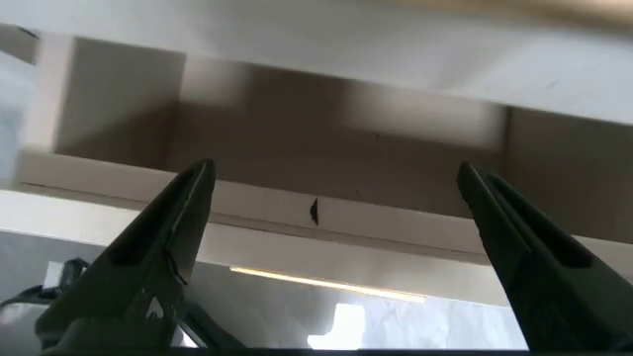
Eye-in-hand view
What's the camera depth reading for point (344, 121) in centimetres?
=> 28.5 centimetres
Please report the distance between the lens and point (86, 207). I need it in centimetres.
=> 14.3 centimetres
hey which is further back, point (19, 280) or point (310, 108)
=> point (19, 280)
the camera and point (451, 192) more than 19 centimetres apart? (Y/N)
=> Y
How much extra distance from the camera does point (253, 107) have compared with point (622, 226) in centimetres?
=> 11.0 centimetres
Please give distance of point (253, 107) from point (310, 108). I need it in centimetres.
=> 5.0 centimetres
